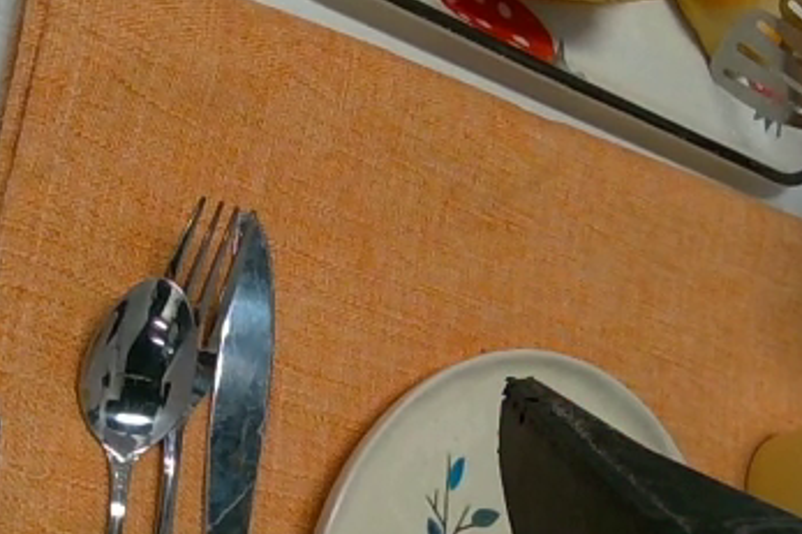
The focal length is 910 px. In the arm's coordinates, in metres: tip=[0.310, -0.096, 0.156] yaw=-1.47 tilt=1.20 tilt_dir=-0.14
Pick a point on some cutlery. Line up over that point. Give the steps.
Cutlery: at (137, 380)
Going straight down, the gripper lands at: (24, 448)
Error right in the image: about 0.028 m
Error up in the image: about 0.020 m
Image right, in the arm's axes = (cos(yaw), sin(yaw)) = (cos(-1.47), sin(-1.47)) = (0.101, -0.995)
Image up, in the arm's axes = (-sin(yaw), cos(yaw)) = (0.995, 0.101)
Move = error right * image right + error up * image up = 0.028 * (0.101, -0.995) + 0.020 * (0.995, 0.101) = (0.023, -0.026) m
Target = tip + move = (0.310, -0.096) + (0.023, -0.026) = (0.333, -0.122) m
Distance to move = sqrt(0.023^2 + (-0.026)^2) = 0.035 m
Lined up before moving (within 0.02 m)? 0.035 >= 0.02, so no
